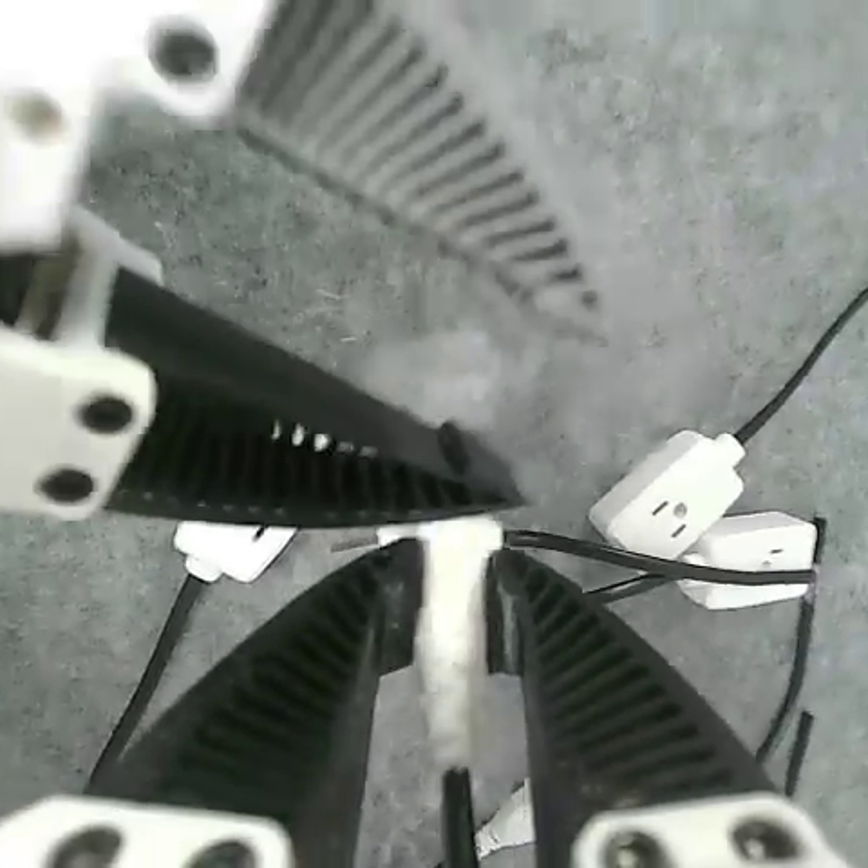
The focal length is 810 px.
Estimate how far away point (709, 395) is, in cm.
30.4
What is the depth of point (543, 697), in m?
0.101
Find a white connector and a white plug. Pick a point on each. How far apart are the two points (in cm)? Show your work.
White connector: at (239, 552), depth: about 24.6 cm
White plug: at (673, 496), depth: about 28.7 cm
Offset in the image plane: about 14.0 cm
Depth offset = 28.7 - 24.6 = 4.1 cm
Straight-line distance = sqrt(offset in the image plane^2 + depth offset^2) = sqrt(14.0^2 + 4.1^2) = 14.6 cm
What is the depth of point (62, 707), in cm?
25.7
